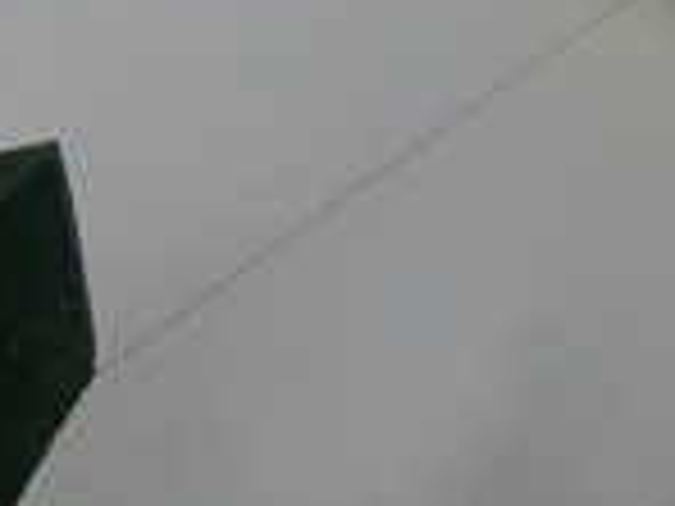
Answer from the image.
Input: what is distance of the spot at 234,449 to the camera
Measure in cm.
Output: Roughly 17.3 cm from the viewpoint.
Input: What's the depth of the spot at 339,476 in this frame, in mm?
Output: Depth: 170 mm.
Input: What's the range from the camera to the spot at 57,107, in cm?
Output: It's roughly 22.7 cm from the lens.
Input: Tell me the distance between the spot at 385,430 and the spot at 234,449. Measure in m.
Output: Best guess: 0.026 m.
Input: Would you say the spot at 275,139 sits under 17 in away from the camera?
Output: yes
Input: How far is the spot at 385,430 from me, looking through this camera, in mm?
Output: Roughly 175 mm.
